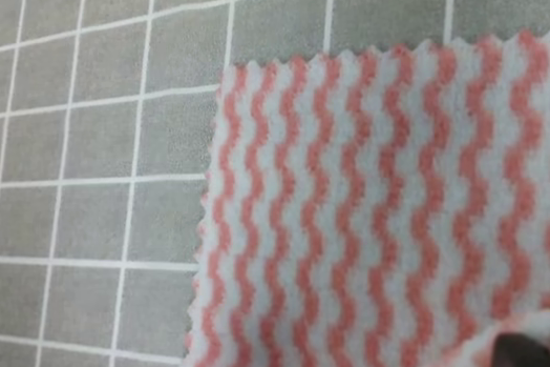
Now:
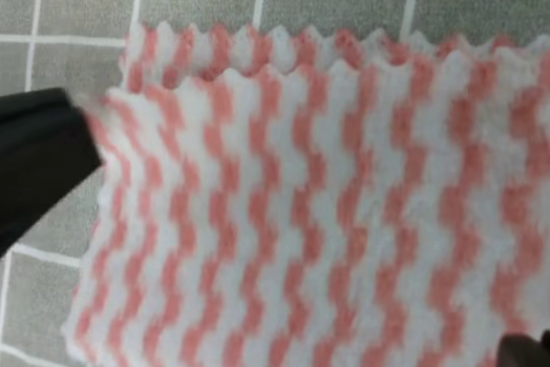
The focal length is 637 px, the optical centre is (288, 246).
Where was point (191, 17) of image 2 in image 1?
[273, 57]
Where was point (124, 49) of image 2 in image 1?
[219, 88]
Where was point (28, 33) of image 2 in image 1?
[137, 93]
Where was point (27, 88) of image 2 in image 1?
[137, 135]
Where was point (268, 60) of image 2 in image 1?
[338, 76]
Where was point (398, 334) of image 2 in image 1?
[470, 263]
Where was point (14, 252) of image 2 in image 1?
[127, 268]
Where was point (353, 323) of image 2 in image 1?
[430, 262]
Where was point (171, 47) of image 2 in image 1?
[258, 78]
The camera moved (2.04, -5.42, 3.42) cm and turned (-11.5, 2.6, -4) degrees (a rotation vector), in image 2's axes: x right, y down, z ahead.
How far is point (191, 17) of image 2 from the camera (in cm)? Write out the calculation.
Match in image 1: (273, 57)
Lens distortion: small
Without the rotation = (273, 57) rotated by (11.5, -2.6, 4) degrees = (261, -95)
Disparity in y = -95 − 17 = -112 px
Pixels from centre = -95 − 246 = -341 px
Depth = (focal length × move down − pixels from centre × move ahead) ÷ disparity = (637 × (-5.42) − (-341) × 3.42) ÷ (-112) = (-3452.54 − (-1166.22)) ÷ (-112) = -2286.32 ÷ (-112) = 20.4 cm
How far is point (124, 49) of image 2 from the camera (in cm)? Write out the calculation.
Match in image 1: (219, 88)
Lens distortion: small
Without the rotation = (219, 88) rotated by (11.5, -2.6, 4) degrees = (200, -64)
Disparity in y = -64 − 49 = -113 px
Pixels from centre = -64 − 246 = -310 px
Depth = (focal length × move down − pixels from centre × move ahead) ÷ disparity = (637 × (-5.42) − (-310) × 3.42) ÷ (-113) = (-3452.54 − (-1060.2)) ÷ (-113) = -2392.34 ÷ (-113) = 21.2 cm
